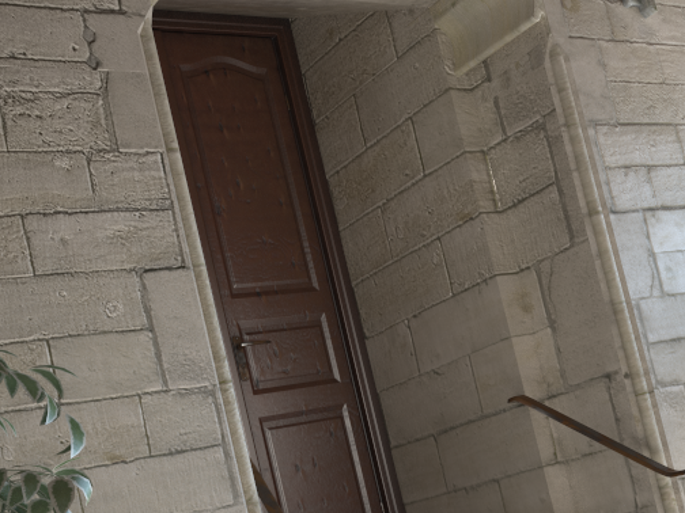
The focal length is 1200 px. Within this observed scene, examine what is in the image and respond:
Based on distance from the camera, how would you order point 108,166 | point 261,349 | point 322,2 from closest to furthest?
point 108,166
point 322,2
point 261,349

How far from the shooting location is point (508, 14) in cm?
372

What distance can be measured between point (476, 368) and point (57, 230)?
1662 mm

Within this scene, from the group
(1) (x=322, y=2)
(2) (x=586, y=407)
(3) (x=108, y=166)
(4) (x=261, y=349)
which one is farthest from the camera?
(4) (x=261, y=349)

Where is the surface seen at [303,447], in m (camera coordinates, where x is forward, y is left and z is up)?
(4.13, 0.14, -0.66)

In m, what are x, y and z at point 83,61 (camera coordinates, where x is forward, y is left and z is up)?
(2.77, 0.56, 0.42)

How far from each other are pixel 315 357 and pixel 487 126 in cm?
103

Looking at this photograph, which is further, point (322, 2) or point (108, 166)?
point (322, 2)

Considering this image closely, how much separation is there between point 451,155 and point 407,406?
2.95 ft

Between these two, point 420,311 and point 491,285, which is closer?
point 491,285

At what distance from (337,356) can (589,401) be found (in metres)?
1.08

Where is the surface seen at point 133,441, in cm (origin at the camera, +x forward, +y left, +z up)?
(254, 44, -39)

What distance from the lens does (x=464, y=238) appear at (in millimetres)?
3869

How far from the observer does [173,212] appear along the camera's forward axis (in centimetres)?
277

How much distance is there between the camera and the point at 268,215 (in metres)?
4.36

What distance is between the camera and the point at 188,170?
4.22m

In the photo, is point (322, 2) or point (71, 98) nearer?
point (71, 98)

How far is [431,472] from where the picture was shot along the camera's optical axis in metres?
4.09

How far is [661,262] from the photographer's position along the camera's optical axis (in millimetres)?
3589

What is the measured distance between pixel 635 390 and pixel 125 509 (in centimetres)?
160

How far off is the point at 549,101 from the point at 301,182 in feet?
3.77

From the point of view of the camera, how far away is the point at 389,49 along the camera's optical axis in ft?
13.6

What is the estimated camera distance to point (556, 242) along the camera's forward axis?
3644mm
